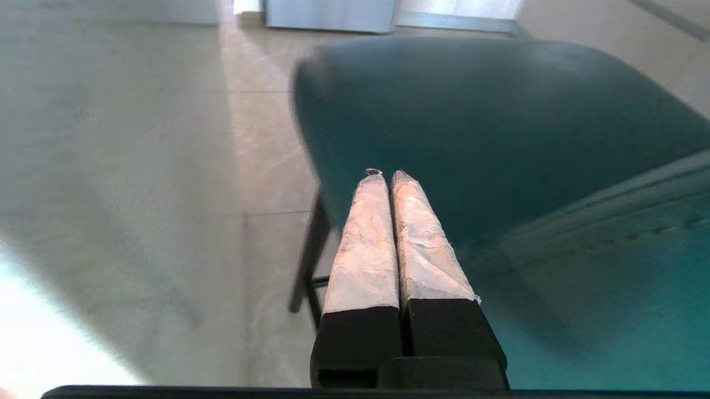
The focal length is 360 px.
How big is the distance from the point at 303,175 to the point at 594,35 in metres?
1.436

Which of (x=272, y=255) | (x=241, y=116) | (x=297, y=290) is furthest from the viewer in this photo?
(x=241, y=116)

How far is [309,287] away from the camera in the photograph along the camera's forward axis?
0.680 meters

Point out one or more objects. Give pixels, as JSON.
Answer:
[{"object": "teal seat", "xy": [499, 122]}]

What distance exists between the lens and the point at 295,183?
1.114 metres

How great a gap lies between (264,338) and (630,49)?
5.568 ft

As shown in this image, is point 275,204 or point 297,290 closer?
point 297,290

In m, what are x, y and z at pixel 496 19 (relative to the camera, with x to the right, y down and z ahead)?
(0.780, -1.052, 2.019)

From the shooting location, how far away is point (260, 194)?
106.1 cm

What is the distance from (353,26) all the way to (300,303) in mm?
1484

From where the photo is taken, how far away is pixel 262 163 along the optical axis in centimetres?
114.9

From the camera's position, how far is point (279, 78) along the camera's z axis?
4.985 ft

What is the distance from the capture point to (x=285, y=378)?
730 mm

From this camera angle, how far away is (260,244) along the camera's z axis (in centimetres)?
94.2

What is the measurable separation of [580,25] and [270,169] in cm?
154.9

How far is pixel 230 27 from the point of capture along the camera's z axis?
5.713 feet

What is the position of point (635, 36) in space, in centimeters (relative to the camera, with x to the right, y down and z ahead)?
(108.3, -66.2, 139.3)

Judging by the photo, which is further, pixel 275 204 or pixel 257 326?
pixel 275 204
